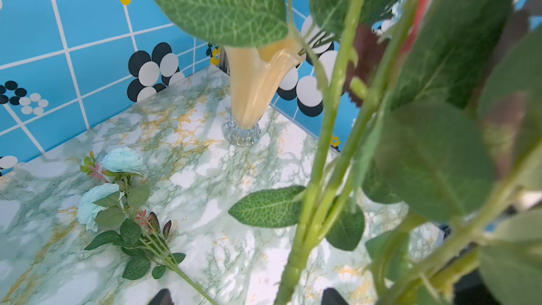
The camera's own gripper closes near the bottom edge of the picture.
The approach depth from the fingertips to the yellow vase at (255, 86) is about 35 cm.
To point right at the yellow vase at (255, 86), I need to shift 2 cm to the right and 3 cm up.
